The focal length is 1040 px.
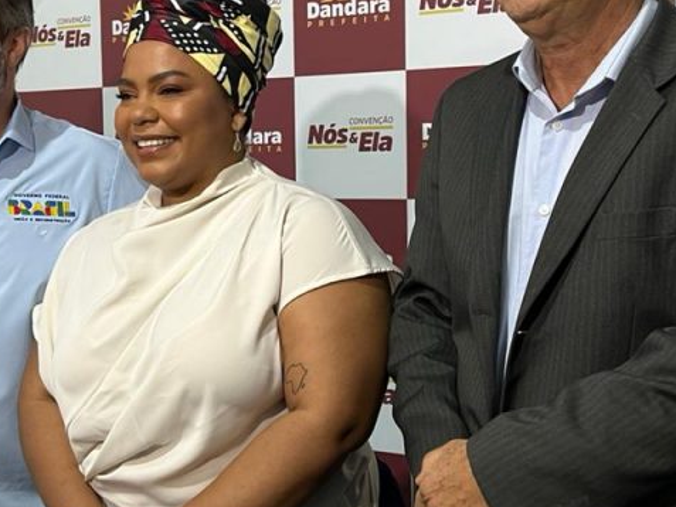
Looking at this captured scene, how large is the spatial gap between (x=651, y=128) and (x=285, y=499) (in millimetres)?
591

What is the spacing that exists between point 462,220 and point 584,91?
0.68 ft

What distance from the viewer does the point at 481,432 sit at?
43.7 inches

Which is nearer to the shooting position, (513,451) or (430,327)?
(513,451)

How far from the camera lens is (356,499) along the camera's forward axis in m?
1.38

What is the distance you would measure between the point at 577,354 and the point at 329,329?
291mm

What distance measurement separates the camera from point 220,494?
1221mm

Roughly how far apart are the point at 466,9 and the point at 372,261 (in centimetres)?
131

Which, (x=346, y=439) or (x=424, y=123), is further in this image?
(x=424, y=123)

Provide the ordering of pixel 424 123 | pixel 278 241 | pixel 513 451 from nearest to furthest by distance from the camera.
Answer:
pixel 513 451 → pixel 278 241 → pixel 424 123

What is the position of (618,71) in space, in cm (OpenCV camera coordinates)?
(32, -21, 119)

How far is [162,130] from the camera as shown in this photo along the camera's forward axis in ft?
4.32

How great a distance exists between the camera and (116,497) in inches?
52.4

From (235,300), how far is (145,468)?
0.23m

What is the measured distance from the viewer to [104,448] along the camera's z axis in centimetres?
130

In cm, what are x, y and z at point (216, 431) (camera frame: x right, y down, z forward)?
(-15, 21, 126)

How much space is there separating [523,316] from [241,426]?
1.22 ft

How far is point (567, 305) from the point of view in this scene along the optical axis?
1.14 m

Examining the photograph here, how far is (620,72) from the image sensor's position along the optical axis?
1178 millimetres

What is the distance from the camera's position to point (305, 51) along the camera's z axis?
266cm

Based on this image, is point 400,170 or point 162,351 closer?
point 162,351

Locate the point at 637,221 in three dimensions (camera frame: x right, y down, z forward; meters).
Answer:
(0.31, -0.03, 1.11)

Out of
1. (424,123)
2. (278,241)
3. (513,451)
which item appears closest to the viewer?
(513,451)
